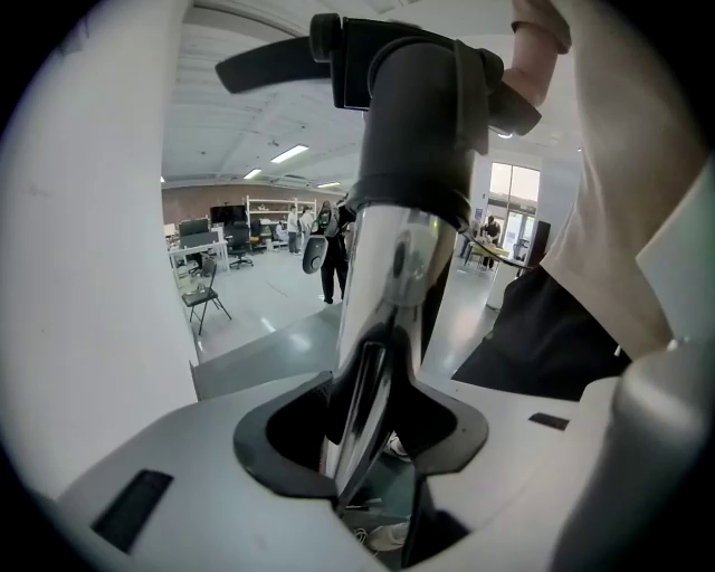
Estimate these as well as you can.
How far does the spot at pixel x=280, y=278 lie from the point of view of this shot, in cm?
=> About 331.4 cm.
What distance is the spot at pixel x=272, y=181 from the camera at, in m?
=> That's 4.529 m.
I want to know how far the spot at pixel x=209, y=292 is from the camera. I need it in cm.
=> I'd estimate 164.1 cm.
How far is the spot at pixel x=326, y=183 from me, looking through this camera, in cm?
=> About 487.0 cm.
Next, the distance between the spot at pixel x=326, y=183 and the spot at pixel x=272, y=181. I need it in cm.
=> That's roughly 177.6 cm.
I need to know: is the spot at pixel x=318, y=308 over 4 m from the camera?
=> No.
